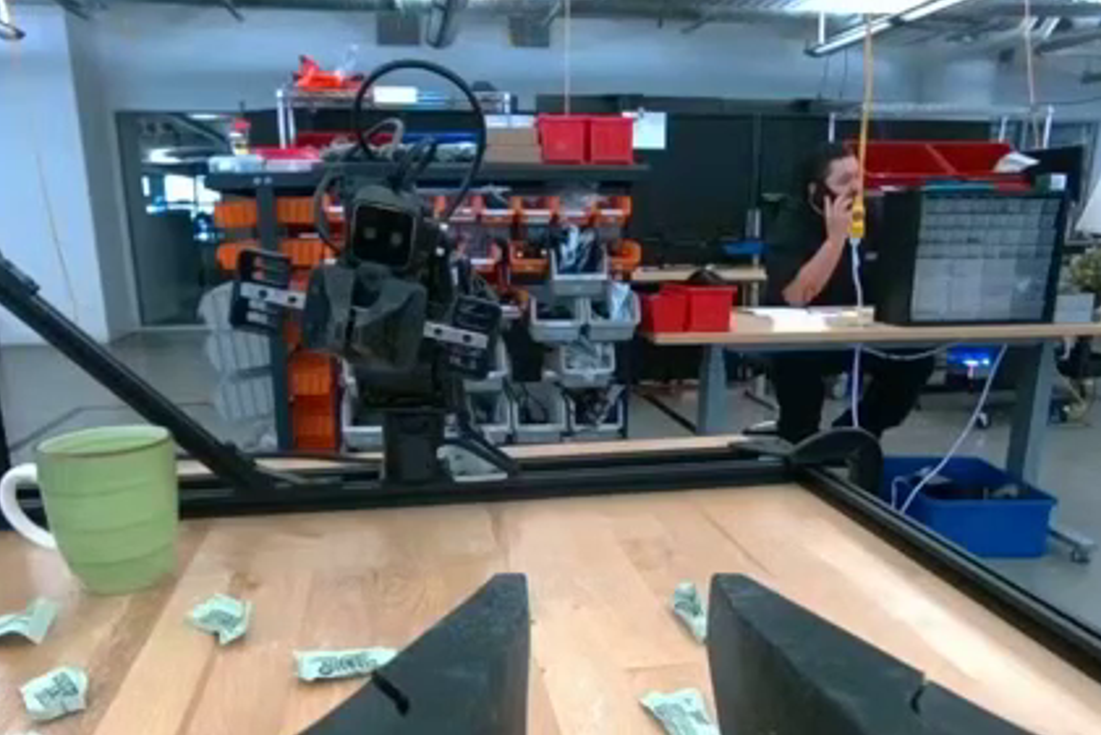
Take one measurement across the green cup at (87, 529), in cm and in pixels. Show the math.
True size ≈ 11.0 cm
Edge pixels: (87, 430), (87, 589)
Size in pixels = 589 - 430 = 159 px
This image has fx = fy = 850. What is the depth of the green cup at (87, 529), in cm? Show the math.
Depth = focal length × true size / size in pixels = 850 × 11.0 / 159 = 58.8 cm
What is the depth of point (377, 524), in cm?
70.8
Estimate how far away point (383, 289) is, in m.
0.563
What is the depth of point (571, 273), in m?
2.264
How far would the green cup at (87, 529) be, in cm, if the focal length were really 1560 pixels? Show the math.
Depth = focal length × true size / size in pixels = 1560 × 11.0 / 159 = 107.9 cm
